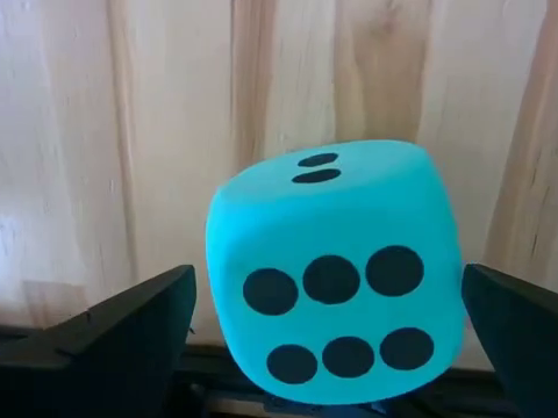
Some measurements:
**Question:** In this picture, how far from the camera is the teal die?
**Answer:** 4.2 in

